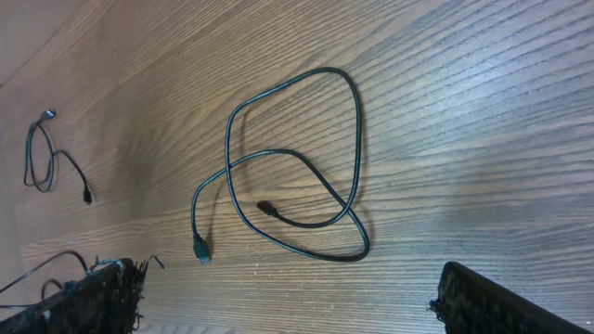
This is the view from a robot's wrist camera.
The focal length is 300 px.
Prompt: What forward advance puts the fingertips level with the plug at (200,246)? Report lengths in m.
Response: Around 0.228 m.

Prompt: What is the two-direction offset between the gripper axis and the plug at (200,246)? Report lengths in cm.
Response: Left: 11.9 cm and down: 17.7 cm.

